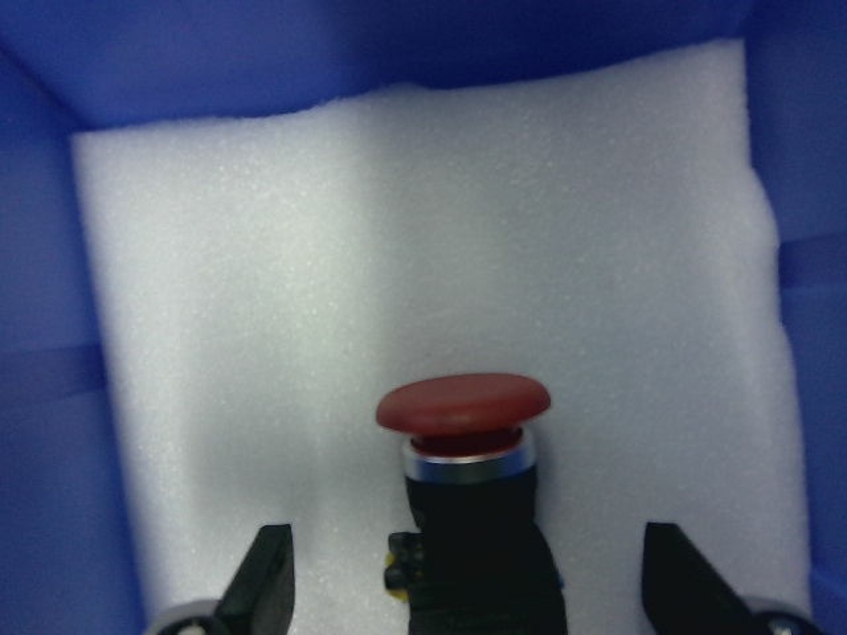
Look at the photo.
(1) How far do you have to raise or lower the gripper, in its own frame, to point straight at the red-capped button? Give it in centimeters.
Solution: 4.4 cm up
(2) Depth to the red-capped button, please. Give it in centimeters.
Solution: 12.6 cm
